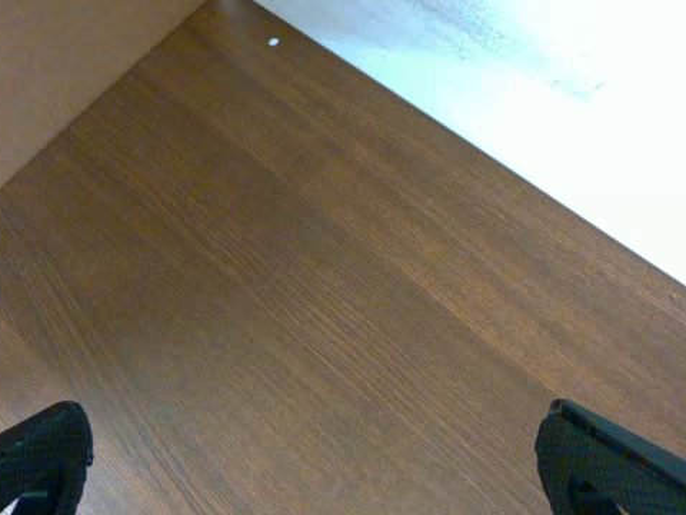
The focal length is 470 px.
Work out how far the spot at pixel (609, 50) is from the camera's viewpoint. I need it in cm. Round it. It's roughly 29 centimeters from the lens.
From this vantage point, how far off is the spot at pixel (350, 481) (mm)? Roughly 379 millimeters.
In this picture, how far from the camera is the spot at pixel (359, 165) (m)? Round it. Close to 0.47 meters.
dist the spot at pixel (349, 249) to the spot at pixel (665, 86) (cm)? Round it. Best guess: 26 centimeters.
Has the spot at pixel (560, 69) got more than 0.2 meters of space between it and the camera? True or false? true
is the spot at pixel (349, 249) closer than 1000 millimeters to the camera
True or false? true
